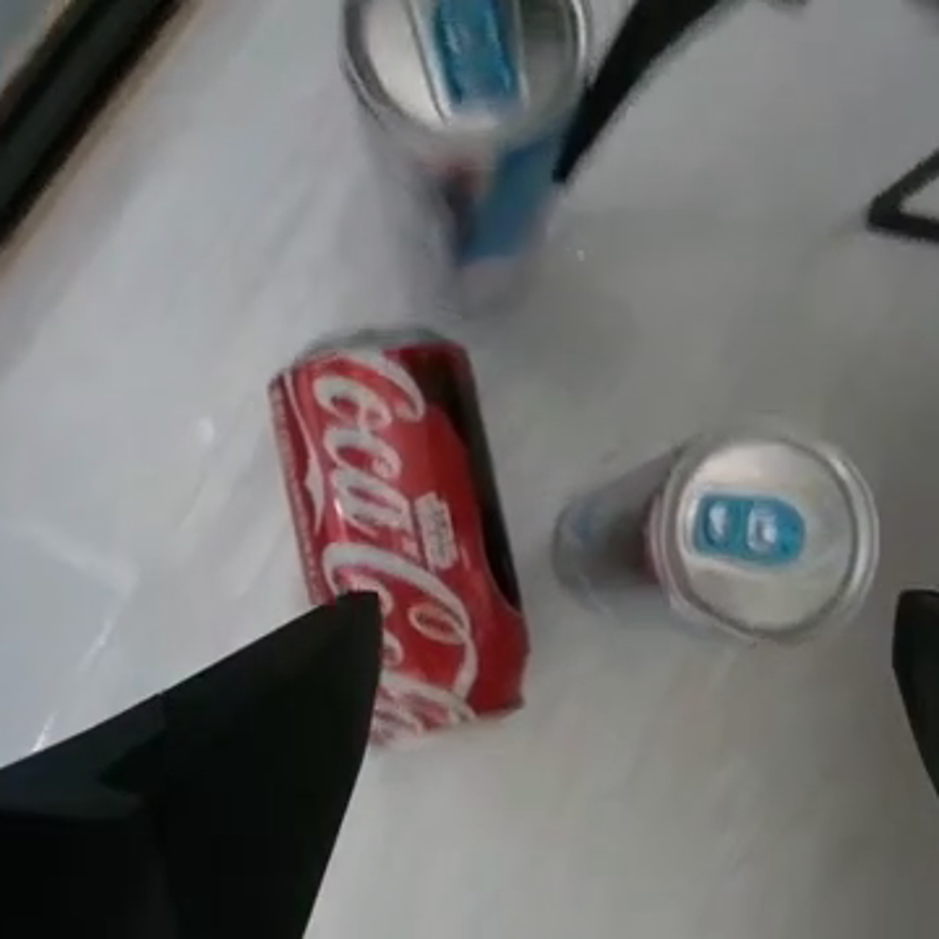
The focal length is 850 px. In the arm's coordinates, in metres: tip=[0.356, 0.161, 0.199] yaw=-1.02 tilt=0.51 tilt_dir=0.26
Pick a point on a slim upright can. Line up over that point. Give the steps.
Slim upright can: pixel (747, 533)
Going straight down, the gripper lands at: (510, 606)
Gap right in the image: about 0.045 m
Gap up in the image: about 0.017 m
Image right, in the arm's axes = (cos(yaw), sin(yaw)) = (cos(-1.02), sin(-1.02)) = (0.523, -0.852)
Image up, in the arm's axes = (-sin(yaw), cos(yaw)) = (0.852, 0.523)
Move = gap right * image right + gap up * image up = 0.045 * (0.523, -0.852) + 0.017 * (0.852, 0.523) = (0.038, -0.029) m
New position = tip + move = (0.356, 0.161) + (0.038, -0.029) = (0.394, 0.132) m
Distance to move = sqrt(0.038^2 + (-0.029)^2) = 0.048 m
Lined up before the move (within 0.02 m)? 0.048 >= 0.02, so no
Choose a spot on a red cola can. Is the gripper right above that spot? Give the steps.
Red cola can: pixel (395, 533)
Going straight down, the gripper lands at: (510, 606)
Gap right in the image: about -0.034 m
Gap up in the image: about 0.021 m
Image right, in the arm's axes = (cos(yaw), sin(yaw)) = (cos(-1.02), sin(-1.02)) = (0.523, -0.852)
Image up, in the arm's axes = (-sin(yaw), cos(yaw)) = (0.852, 0.523)
Move = gap right * image right + gap up * image up = -0.034 * (0.523, -0.852) + 0.021 * (0.852, 0.523) = (0.000, 0.040) m
New position = tip + move = (0.356, 0.161) + (0.000, 0.040) = (0.356, 0.201) m
Distance to move = sqrt(0.000^2 + 0.040^2) = 0.040 m
Lined up (within 0.02 m)? 0.040 >= 0.02, so no
